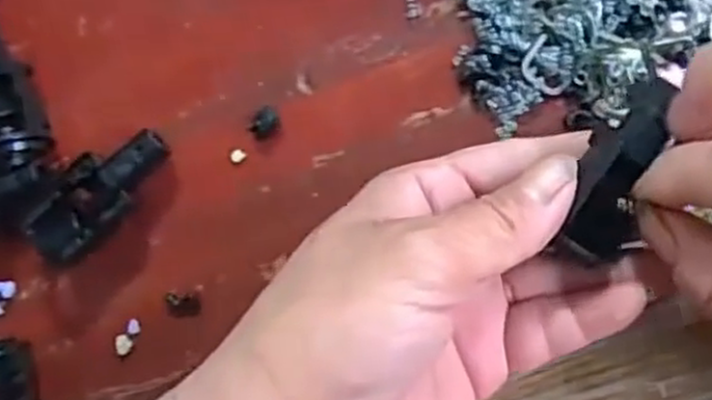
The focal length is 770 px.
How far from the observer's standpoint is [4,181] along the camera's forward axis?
0.937 feet

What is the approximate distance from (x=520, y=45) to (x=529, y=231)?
0.090m

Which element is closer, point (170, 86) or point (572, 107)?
point (572, 107)

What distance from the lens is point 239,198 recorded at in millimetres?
286

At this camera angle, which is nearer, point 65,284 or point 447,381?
point 447,381

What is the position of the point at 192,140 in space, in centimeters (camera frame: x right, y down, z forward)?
(-5.9, -2.3, 29.0)

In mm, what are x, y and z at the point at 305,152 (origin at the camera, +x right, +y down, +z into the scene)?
(-17, -18, 280)

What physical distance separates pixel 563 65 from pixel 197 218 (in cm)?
14.2

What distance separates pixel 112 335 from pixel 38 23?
12.3 centimetres

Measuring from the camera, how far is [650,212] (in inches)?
7.59

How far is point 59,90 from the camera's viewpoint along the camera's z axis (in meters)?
0.305

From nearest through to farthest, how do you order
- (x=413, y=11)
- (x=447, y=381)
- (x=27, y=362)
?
(x=447, y=381) < (x=413, y=11) < (x=27, y=362)

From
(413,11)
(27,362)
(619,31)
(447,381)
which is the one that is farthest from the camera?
(27,362)

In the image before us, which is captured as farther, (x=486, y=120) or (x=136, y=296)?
(x=136, y=296)

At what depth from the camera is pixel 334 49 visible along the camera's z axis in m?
0.280

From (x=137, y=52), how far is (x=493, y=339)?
174mm

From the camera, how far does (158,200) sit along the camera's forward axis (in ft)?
0.961

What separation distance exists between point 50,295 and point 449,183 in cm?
17.0

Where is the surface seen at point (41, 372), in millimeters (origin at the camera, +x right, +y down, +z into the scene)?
(-111, 61, 300)

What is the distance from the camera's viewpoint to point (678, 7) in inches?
9.45

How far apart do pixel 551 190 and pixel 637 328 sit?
7.4 centimetres

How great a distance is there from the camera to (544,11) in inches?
9.91

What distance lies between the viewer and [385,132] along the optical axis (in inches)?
10.80
